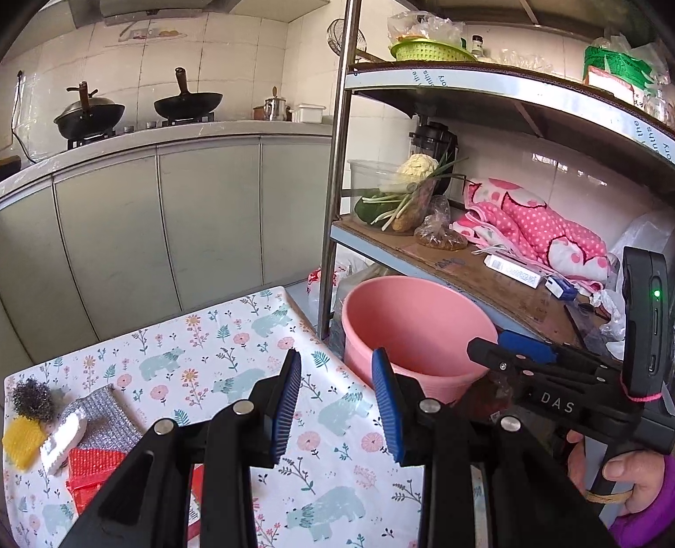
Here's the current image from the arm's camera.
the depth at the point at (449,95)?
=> 0.439 m.
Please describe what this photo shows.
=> Two black gripper jaws reach over a patterned cloth with cleaning pads and scrubbers on its left side. A metal shelf holding vegetables, a pink polka-dot cloth and other household items stands on the right, and two dark pans sit on a counter at the back. A hand in a purple sleeve holds another black device at the right edge.
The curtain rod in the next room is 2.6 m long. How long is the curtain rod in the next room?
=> The curtain rod in the next room is 2.6 m long.
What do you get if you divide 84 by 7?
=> You get 12.
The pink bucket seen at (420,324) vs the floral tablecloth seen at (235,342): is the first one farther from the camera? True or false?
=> True.
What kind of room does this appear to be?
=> It appears to be a kitchen with tiled walls and a long counter.
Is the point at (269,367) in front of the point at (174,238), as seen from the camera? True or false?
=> True.
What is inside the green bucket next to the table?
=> The bucket is pink, and it looks empty.
